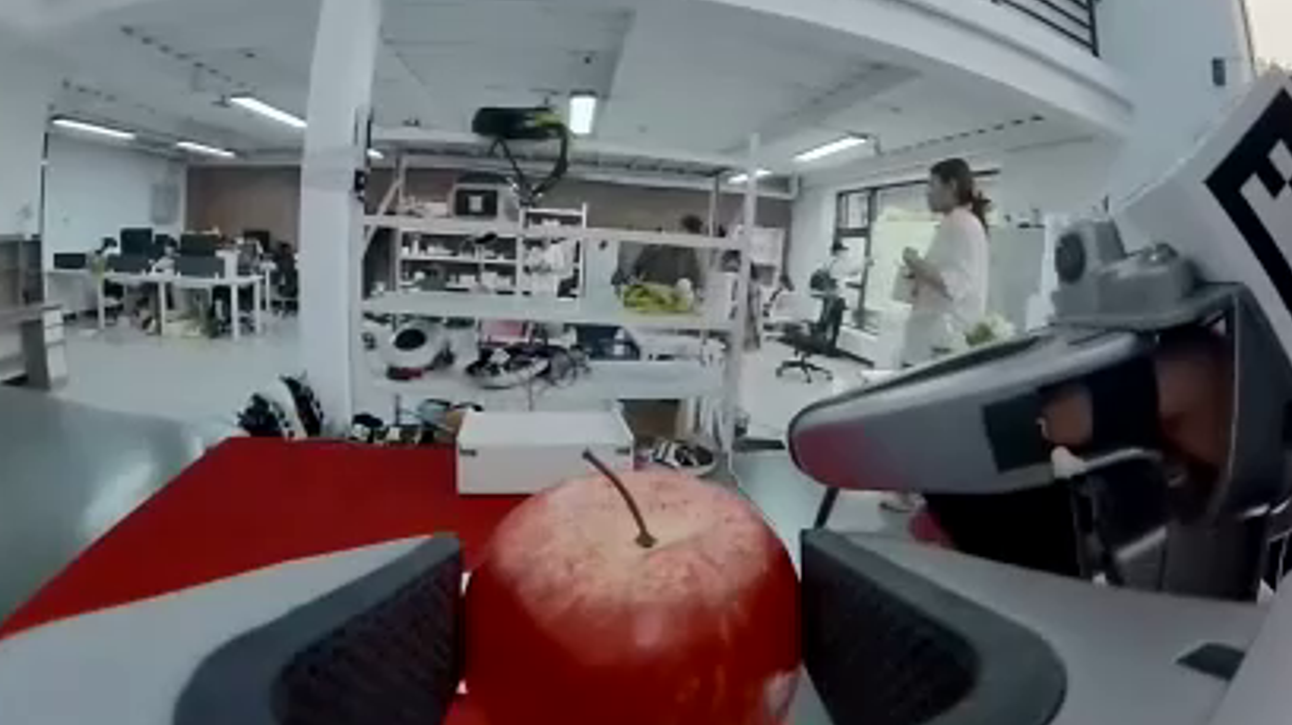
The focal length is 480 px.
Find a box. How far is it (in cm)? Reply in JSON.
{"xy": [546, 441], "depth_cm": 63.7}
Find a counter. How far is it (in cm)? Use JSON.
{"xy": [242, 495], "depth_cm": 50.3}
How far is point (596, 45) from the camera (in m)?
3.371
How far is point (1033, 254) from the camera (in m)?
3.372
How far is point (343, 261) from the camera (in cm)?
205.3
